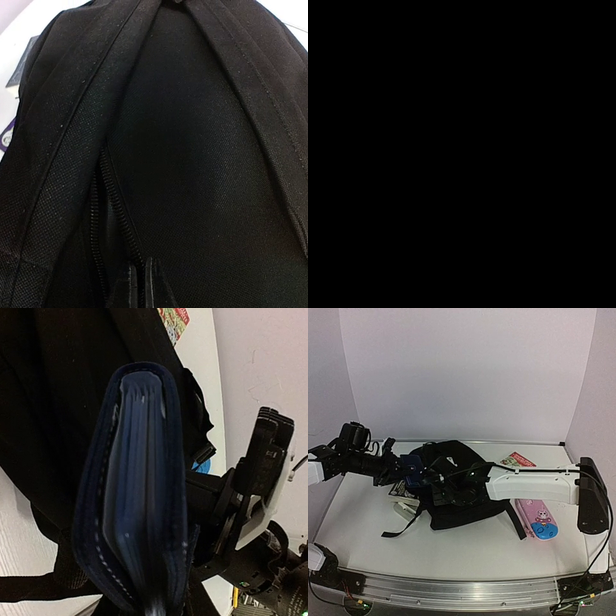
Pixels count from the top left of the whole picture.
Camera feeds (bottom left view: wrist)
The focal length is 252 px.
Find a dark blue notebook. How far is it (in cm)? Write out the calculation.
Position in the image: (138, 497)
Edges: (77, 496), (185, 490)
Apparent span = √((185 − 77)² + (496 − 490)²) = 108 px
Physical span ≈ 2.6 cm
Distance from the camera = focal length × physical span ÷ apparent span = 252 × 2.6 ÷ 108 = 6.1 cm
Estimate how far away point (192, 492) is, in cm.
18.6
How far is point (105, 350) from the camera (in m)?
0.228
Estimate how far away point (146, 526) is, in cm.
5.4
